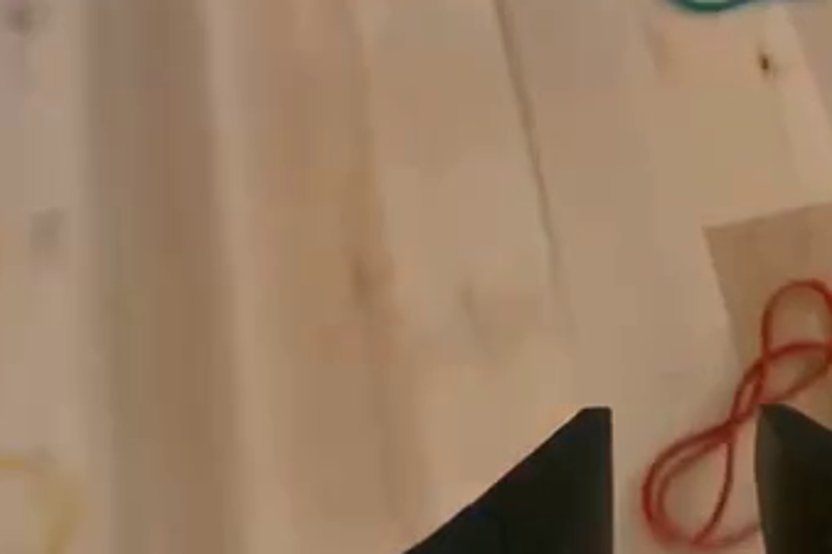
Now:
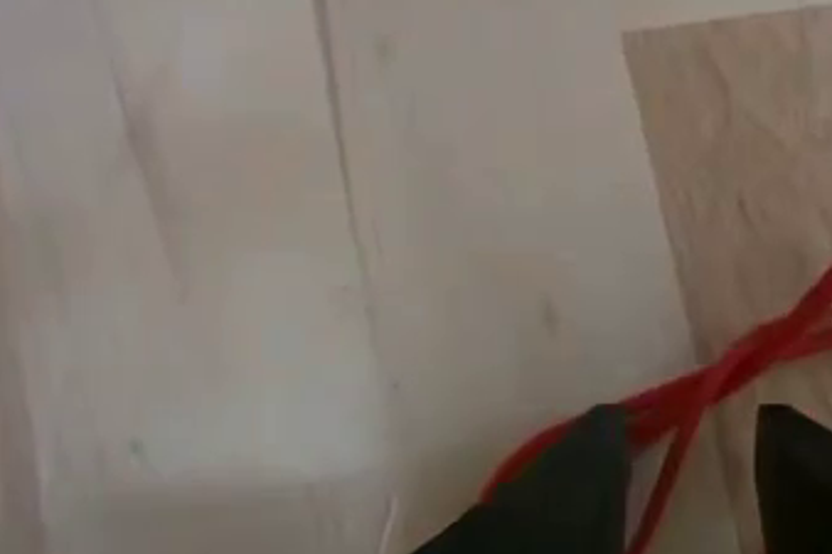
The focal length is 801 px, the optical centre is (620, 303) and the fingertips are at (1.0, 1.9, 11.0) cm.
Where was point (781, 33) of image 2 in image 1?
[792, 223]
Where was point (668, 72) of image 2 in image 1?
[731, 250]
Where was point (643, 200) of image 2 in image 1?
[719, 326]
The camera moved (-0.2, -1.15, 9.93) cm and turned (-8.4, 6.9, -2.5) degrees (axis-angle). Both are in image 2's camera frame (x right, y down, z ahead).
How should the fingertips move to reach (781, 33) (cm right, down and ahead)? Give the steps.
In image 1: (792, 223)
Lens distortion: small
Corrected for the turn = (792, 223) rotated by (8.4, -6.9, 2.5) degrees = (702, 110)
Disparity in x = 702 - 781 = -79 px
Pixels from centre = 702 - 620 = 82 px
Depth = (focal length * move right - pixels from centre * move ahead) / disparity = (801 * (-0.2) - 82 * 9.93) / (-79) = (-160.2 - 814.26) / (-79) = -974.46 / (-79) = 12.3 cm
Right of the camera = (x - centre x) * depth / focal length = (781 - 620) * 12.3 / 801 = 2.5 cm
Down from the camera = (y - centre y) * depth / focal length = (33 - 303) * 12.3 / 801 = -4.1 cm
From the fingertips = (right, down, depth) - fingertips = (2.5, -4.1, 12.3) - (1.0, 1.9, 11.0) = (1.5, -6.0, 1.3) cm
Between the fingers? no
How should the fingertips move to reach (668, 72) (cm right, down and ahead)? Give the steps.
In image 1: (731, 250)
Lens distortion: small
Corrected for the turn = (731, 250) rotated by (8.4, -6.9, 2.5) degrees = (640, 134)
Disparity in y = 134 - 72 = 62 px
Pixels from centre = 134 - 303 = -169 px
Depth = (focal length * move down - pixels from centre * move ahead) / disparity = (801 * (-1.15) - (-169) * 9.93) / 62 = (-921.15 - (-1678.17)) / 62 = 757.02 / 62 = 12.2 cm
Right of the camera = (x - centre x) * depth / focal length = (668 - 620) * 12.2 / 801 = 0.7 cm
Down from the camera = (y - centre y) * depth / focal length = (72 - 303) * 12.2 / 801 = -3.5 cm
From the fingertips = (right, down, depth) - fingertips = (0.7, -3.5, 12.2) - (1.0, 1.9, 11.0) = (-0.3, -5.4, 1.2) cm
Between the fingers? no
